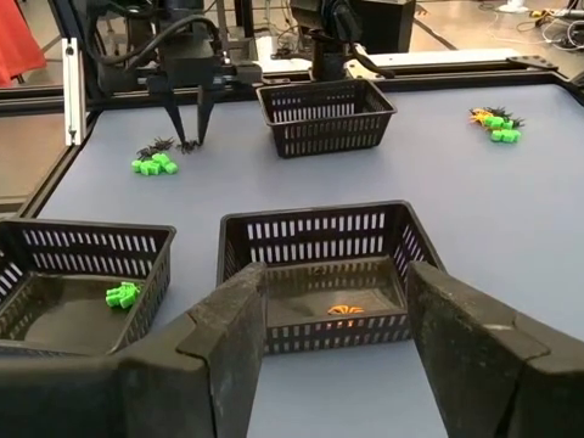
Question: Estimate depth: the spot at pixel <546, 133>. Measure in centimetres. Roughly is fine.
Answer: 51 centimetres

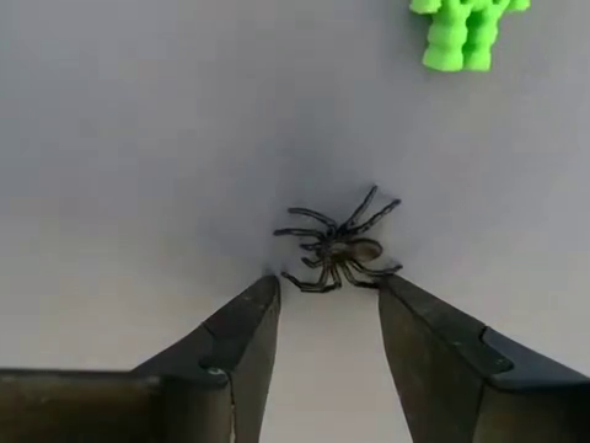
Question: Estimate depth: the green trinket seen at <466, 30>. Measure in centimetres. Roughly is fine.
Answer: 8 centimetres

